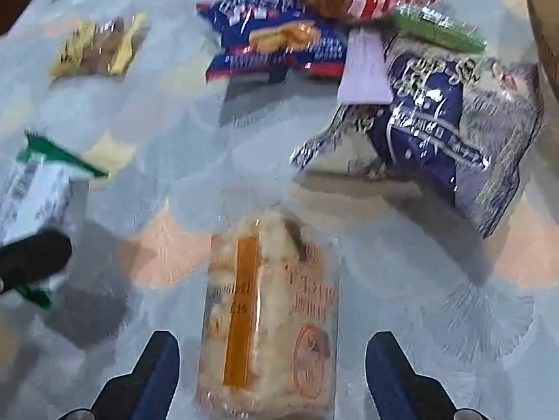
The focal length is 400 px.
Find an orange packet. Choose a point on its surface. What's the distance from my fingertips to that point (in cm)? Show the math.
Where the fingertips would meet: at (269, 348), depth ~ 12.9 cm
Orange packet: at (271, 324), depth ~ 13.4 cm
Forward = object depth - fingertip depth = 13.4 - 12.9 = 0.5 cm
Right of the fingertips ~ 0.0 cm
Down from the fingertips ~ -0.7 cm
Distance = sqrt(forward**2 + right**2 + down**2) = sqrt(0.5**2 + 0.0**2 + (-0.7)**2) = 0.9 cm
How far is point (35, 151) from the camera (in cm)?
17.1
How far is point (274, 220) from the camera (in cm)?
15.0
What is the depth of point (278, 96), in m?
0.240
